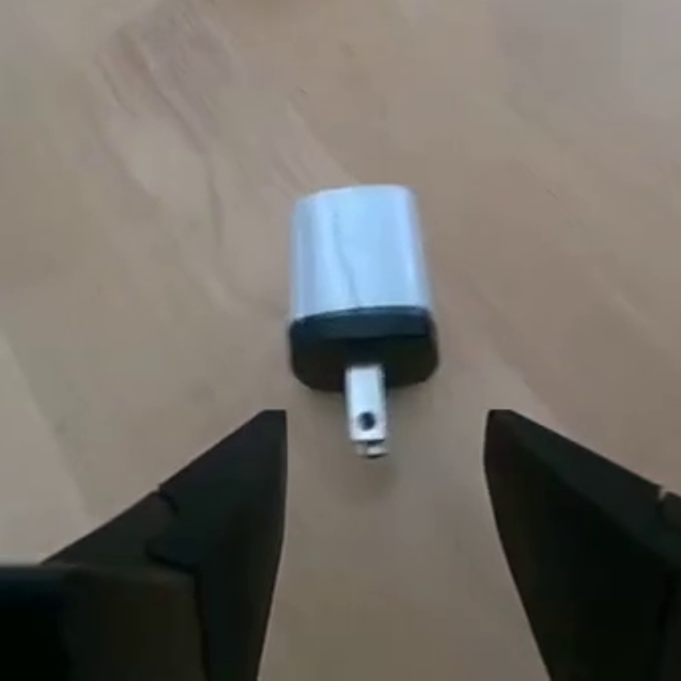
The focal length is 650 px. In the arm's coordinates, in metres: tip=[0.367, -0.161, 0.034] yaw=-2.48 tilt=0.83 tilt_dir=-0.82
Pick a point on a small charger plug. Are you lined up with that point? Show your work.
Small charger plug: at (362, 330)
Where the gripper would land, going straight down: (387, 480)
Offset right in the image ≈ -0.005 m
Offset up in the image ≈ 0.020 m
Image right, in the arm's axes = (cos(yaw), sin(yaw)) = (cos(-2.48), sin(-2.48)) = (-0.789, -0.614)
Image up, in the arm's axes = (-sin(yaw), cos(yaw)) = (0.614, -0.789)
Move = offset right * image right + offset up * image up = -0.005 * (-0.789, -0.614) + 0.020 * (0.614, -0.789) = (0.016, -0.013) m
Goal = tip + move = (0.367, -0.161) + (0.016, -0.013) = (0.383, -0.174) m
Length of the move = sqrt(0.016^2 + (-0.013)^2) = 0.021 m
Lined up (within 0.02 m)? 0.021 >= 0.02, so no
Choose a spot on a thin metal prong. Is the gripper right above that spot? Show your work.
Thin metal prong: at (366, 384)
Where the gripper would land, going straight down: (387, 480)
Offset right in the image ≈ -0.004 m
Offset up in the image ≈ 0.013 m
Image right, in the arm's axes = (cos(yaw), sin(yaw)) = (cos(-2.48), sin(-2.48)) = (-0.789, -0.614)
Image up, in the arm's axes = (-sin(yaw), cos(yaw)) = (0.614, -0.789)
Move = offset right * image right + offset up * image up = -0.004 * (-0.789, -0.614) + 0.013 * (0.614, -0.789) = (0.011, -0.008) m
Goal = tip + move = (0.367, -0.161) + (0.011, -0.008) = (0.378, -0.169) m
Length of the move = sqrt(0.011^2 + (-0.008)^2) = 0.014 m
Lined up (within 0.02 m)? 0.014 < 0.02, so yes
